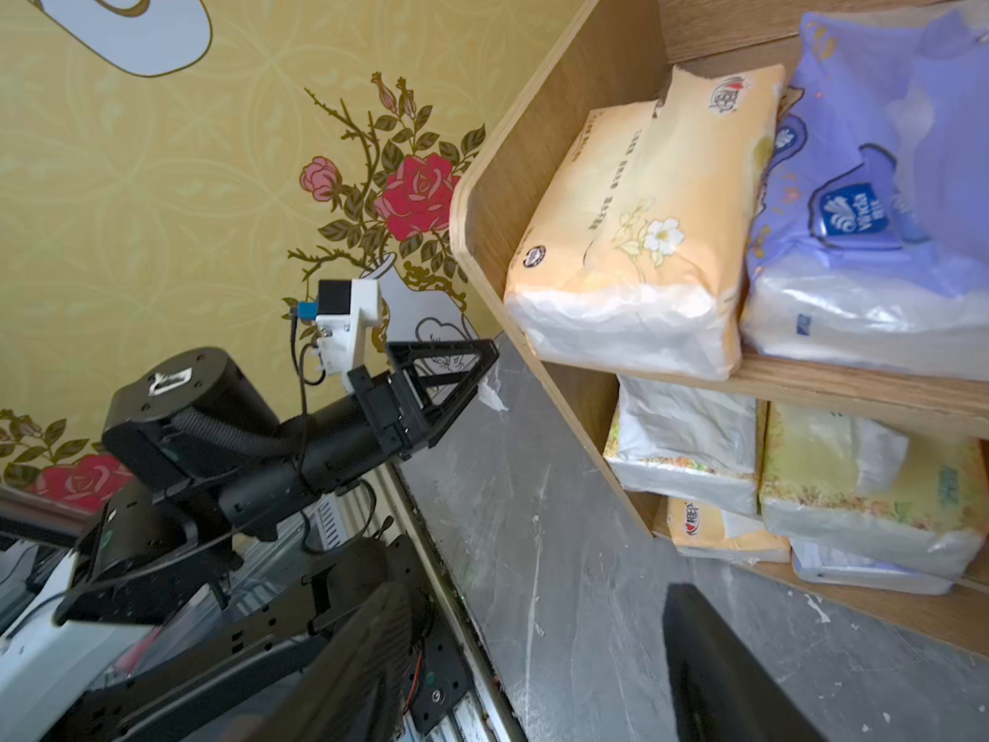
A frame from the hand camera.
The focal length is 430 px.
* **sideways offset of the lavender plastic-wrapped tissue pack from fingertips:** right by 5 inches
* **vertical aim offset for the lavender plastic-wrapped tissue pack, gripper frame:** up by 3 inches
* **remaining stroke from the jaw tips to the lavender plastic-wrapped tissue pack:** 3 inches
